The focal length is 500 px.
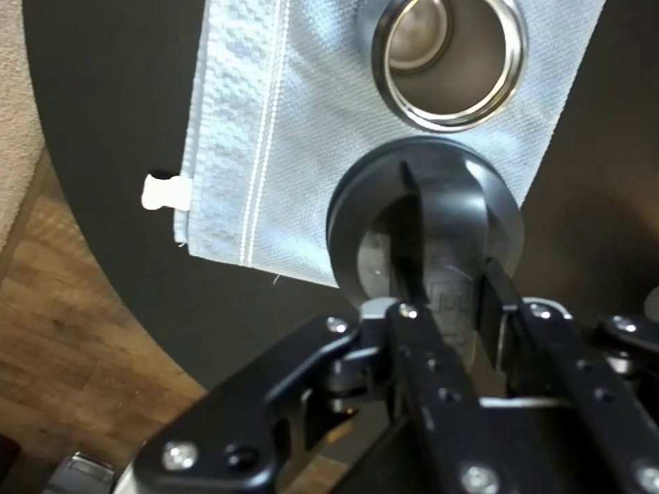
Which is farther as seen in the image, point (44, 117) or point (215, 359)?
point (215, 359)

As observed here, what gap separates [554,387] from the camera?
3.80 inches

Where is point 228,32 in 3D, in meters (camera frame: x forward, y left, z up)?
(0.445, 0.088, 0.187)

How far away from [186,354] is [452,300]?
1.697 feet

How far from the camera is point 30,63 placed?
472 millimetres

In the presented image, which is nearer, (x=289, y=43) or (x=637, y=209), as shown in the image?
(x=289, y=43)

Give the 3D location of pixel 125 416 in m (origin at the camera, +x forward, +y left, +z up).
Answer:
(1.721, 0.678, -0.565)

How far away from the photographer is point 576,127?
0.481 metres

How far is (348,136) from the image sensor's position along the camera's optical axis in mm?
482

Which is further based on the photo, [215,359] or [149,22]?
[215,359]

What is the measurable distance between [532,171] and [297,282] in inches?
10.84

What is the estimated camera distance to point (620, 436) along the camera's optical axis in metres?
0.074

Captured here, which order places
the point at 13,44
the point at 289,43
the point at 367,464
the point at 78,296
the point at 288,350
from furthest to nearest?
the point at 78,296 → the point at 13,44 → the point at 289,43 → the point at 288,350 → the point at 367,464

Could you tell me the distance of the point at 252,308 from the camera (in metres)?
0.587

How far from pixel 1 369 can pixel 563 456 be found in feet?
6.363

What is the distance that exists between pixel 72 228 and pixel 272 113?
1.119 meters

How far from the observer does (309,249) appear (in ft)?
1.770

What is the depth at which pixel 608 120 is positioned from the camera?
0.477 m

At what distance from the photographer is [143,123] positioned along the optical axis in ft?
1.616

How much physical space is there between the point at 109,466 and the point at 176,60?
178.6 centimetres

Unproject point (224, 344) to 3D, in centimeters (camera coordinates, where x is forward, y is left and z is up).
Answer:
(61.1, 12.5, -11.7)

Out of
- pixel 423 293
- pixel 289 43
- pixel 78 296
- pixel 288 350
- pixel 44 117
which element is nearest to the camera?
pixel 288 350

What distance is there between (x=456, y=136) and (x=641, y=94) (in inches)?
7.20
